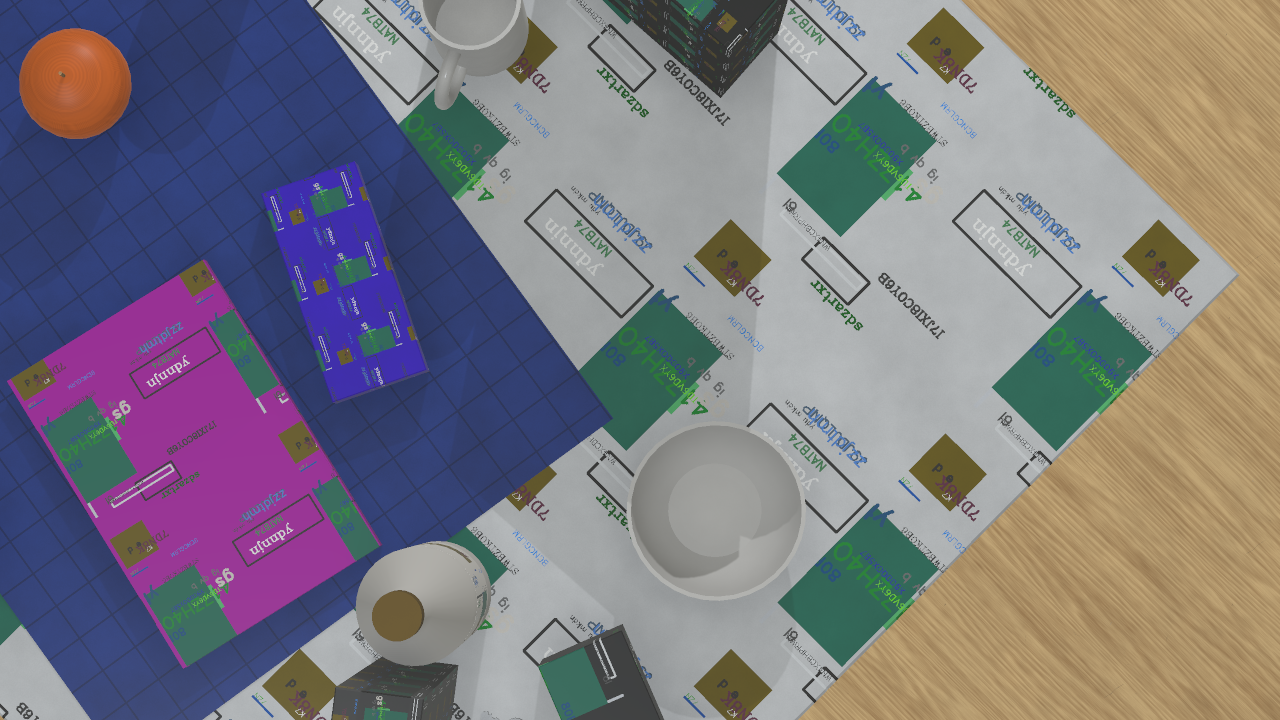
Prompt: Guess how far the mug at pixel (x=470, y=31) is from the lens. Use a full sentence.
Response: From where the picture was taken, the mug at pixel (x=470, y=31) is about 1.81 meters away.

Prompt: Given the book at pixel (x=194, y=463) and the bottle at pixel (x=422, y=602), return the one closer to the camera. Use a full sentence.
Response: Looking at the book at pixel (x=194, y=463) and the bottle at pixel (x=422, y=602), what sits nearer the lens is the bottle.

Prompt: Please compute the straight-line distance between the box at pixel (x=345, y=282) and the bottle at pixel (x=422, y=602). Use a full sentence.
Response: Measured in 3D, the distance from the box at pixel (x=345, y=282) to the bottle at pixel (x=422, y=602) is 0.34 meters.

Prompt: I'm wondering how far the book at pixel (x=194, y=463) is from pixel (x=258, y=464). Use a full sentence.
Response: The distance from pixel (x=258, y=464) to the book at pixel (x=194, y=463) is 0.05 meters.

